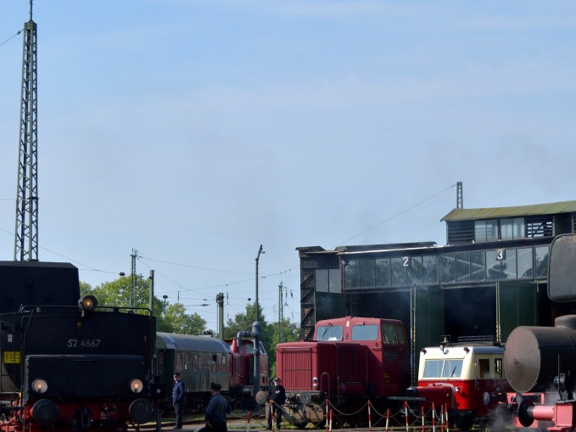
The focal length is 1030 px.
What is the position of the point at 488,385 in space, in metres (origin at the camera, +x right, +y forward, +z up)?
(5.58, 28.46, -4.73)

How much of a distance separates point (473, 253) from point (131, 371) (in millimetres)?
27617

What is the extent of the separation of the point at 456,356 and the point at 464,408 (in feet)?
4.85

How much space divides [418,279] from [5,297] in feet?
91.1

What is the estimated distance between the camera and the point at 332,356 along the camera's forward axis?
29996mm

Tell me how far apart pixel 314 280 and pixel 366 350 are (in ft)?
58.8

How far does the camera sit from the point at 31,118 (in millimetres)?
26905

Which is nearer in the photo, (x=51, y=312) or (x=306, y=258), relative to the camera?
(x=51, y=312)

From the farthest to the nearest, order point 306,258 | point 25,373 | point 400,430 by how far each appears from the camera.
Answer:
point 306,258, point 400,430, point 25,373

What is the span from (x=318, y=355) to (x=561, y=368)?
14.4 metres

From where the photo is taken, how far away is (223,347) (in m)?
46.5

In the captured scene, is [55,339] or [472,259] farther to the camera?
[472,259]

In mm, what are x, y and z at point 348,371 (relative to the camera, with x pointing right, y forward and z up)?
(1790, 30377, -4616)

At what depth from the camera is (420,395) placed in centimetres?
2826

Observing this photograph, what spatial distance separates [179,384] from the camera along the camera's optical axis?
27.0m

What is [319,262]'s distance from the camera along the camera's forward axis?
48.6m

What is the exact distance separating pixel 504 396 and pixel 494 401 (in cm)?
44

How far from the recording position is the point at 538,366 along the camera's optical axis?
51.6 feet

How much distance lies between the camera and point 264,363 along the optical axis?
147 ft

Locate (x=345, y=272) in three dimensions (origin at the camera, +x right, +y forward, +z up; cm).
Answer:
(254, 4518, -251)

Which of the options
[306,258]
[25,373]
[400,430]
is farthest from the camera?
[306,258]

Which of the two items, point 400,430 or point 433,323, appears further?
point 433,323

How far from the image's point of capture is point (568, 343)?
52.0 ft
